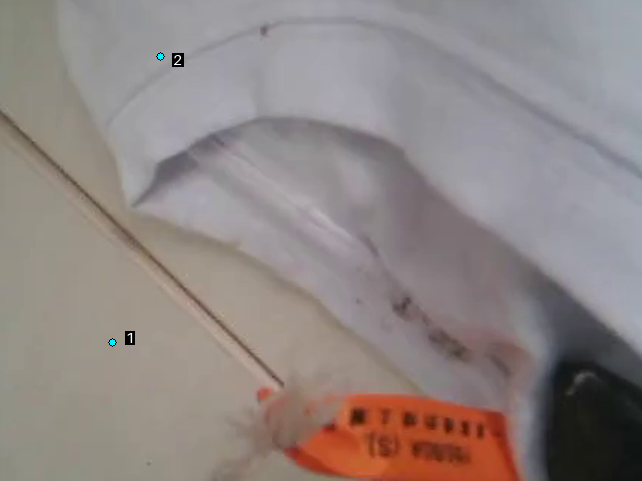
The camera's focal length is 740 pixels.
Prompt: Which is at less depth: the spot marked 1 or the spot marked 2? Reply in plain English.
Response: Going with the spot marked 2.

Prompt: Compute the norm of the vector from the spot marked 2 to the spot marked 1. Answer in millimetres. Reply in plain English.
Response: I get 94 millimetres.

